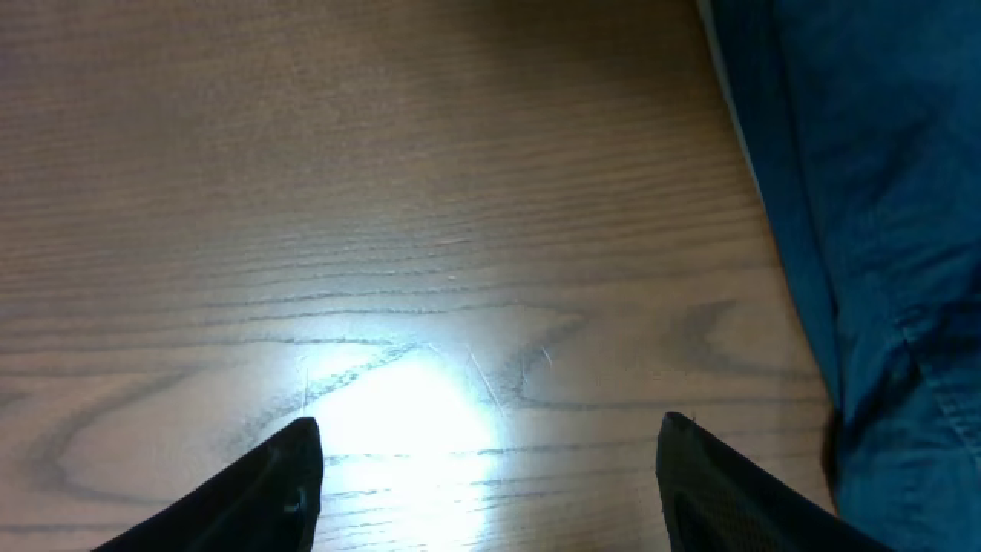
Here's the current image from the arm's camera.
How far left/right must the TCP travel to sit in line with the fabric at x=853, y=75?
6.5 inches to the right to line up with the fabric.
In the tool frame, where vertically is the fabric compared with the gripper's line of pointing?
Looks like 2.4 inches up.
